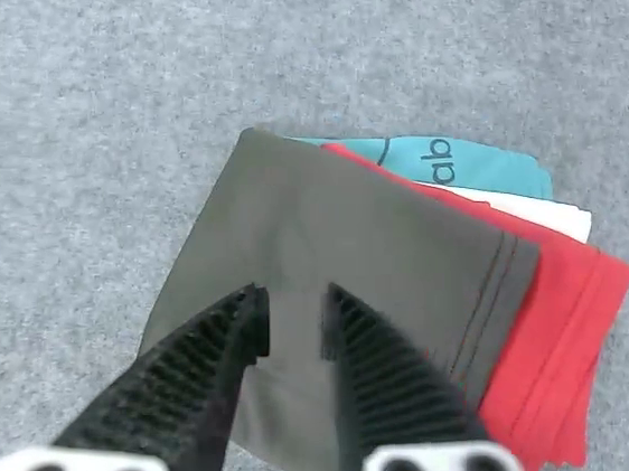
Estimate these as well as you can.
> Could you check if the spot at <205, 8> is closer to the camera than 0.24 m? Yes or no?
No.
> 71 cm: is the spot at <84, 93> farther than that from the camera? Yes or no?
No.
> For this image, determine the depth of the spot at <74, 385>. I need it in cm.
28.2
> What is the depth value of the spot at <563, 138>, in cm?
32.8
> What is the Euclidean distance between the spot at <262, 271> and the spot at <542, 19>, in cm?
24.3
